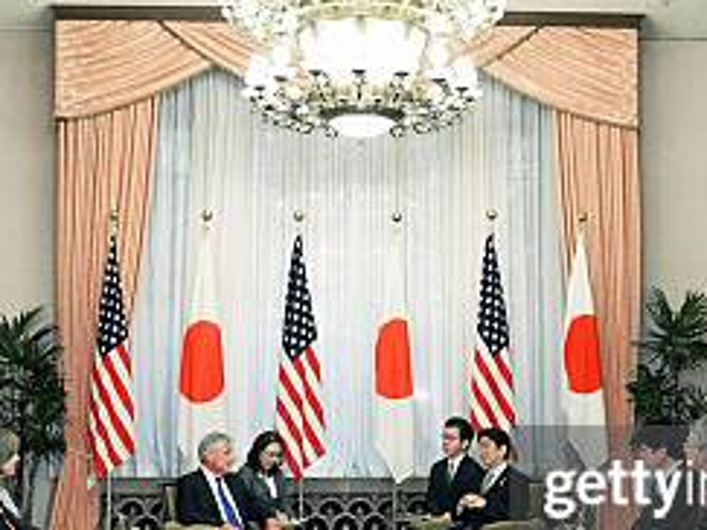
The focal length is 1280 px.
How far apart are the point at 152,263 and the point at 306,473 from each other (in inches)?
88.0

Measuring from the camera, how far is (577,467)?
400 inches

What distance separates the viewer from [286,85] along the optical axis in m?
8.53

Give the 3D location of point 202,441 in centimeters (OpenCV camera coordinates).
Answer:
(-120, 139, 1005)

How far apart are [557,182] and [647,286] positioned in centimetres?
124

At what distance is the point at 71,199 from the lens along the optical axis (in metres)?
10.8

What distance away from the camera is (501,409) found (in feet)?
33.5

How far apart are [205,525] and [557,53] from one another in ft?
16.8

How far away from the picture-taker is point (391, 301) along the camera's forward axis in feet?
35.9

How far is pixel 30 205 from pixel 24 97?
3.20 feet

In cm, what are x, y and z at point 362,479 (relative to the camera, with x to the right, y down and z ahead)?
(7, 180, 1072)

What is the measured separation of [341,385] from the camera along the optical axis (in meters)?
10.8

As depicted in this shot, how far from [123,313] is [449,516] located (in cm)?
313

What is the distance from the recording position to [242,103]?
11.2m

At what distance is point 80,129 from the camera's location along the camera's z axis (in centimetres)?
1099

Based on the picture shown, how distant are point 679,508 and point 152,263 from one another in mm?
5365

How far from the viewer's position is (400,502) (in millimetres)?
10729

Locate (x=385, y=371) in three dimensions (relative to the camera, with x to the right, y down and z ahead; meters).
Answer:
(0.27, 0.89, 10.68)
